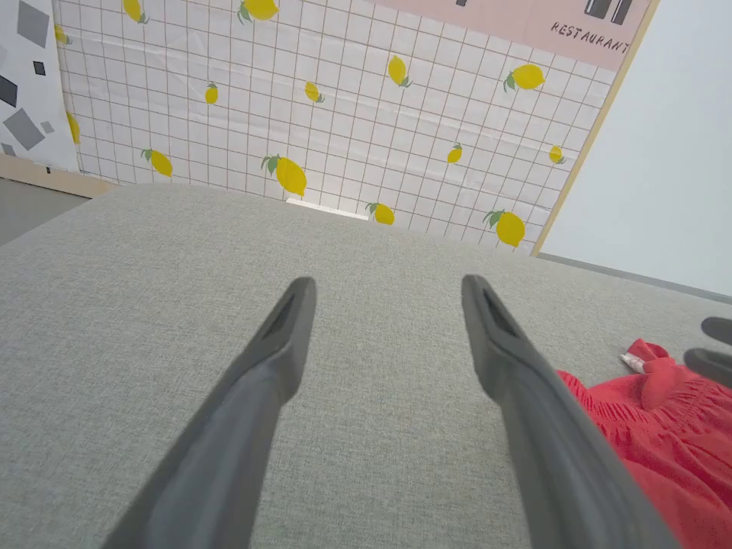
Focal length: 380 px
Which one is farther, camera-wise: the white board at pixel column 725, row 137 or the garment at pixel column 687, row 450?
The white board.
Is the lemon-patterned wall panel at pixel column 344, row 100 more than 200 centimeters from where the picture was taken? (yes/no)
No.
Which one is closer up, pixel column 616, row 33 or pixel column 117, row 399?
Pixel column 117, row 399.
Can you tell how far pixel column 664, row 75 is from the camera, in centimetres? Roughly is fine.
Roughly 89 centimeters.
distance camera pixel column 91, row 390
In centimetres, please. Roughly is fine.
Roughly 22 centimeters.
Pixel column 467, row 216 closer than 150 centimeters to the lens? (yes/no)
Yes.
